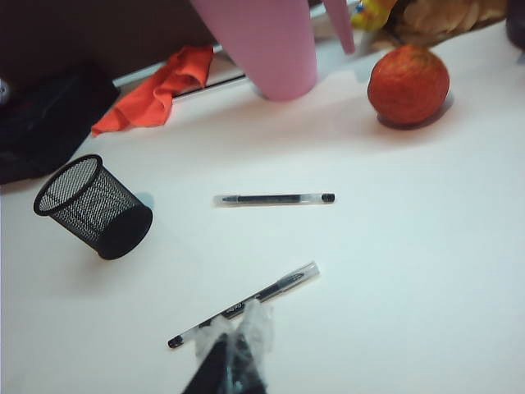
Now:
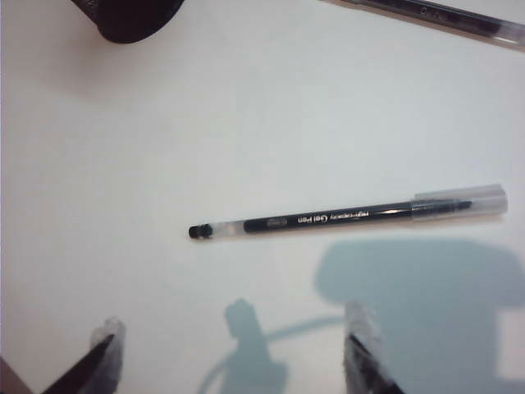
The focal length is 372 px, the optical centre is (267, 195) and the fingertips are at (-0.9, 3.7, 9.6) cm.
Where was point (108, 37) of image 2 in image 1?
[105, 256]
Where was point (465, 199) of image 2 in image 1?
[299, 271]
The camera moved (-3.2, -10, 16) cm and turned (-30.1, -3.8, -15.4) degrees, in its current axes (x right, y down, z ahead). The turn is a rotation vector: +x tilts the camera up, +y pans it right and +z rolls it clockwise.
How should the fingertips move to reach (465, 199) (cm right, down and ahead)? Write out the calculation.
In image 1: (299, 271)
Lens distortion: small
With the camera's turn undone = (299, 271) rotated by (30.1, 3.8, 15.4) degrees = (331, 82)
Disparity in x = 331 - 465 = -134 px
Pixels from centre = 331 - 267 = 64 px
Depth = (focal length × move right - pixels from centre × move ahead) / disparity = (372 × (-3.2) - 64 × 16) / (-134) = (-1190.4 - 1024) / (-134) = -2214.4 / (-134) = 16.5 cm
Right of the camera = (x - centre x) × depth / focal length = (465 - 267) × 16.5 / 372 = 8.8 cm
Down from the camera = (y - centre y) × depth / focal length = (199 - 195) × 16.5 / 372 = 0.2 cm
From the fingertips = (right, down, depth) - fingertips = (8.8, 0.2, 16.5) - (-0.9, 3.7, 9.6) = (9.7, -3.5, 6.9) cm
Between the fingers? no
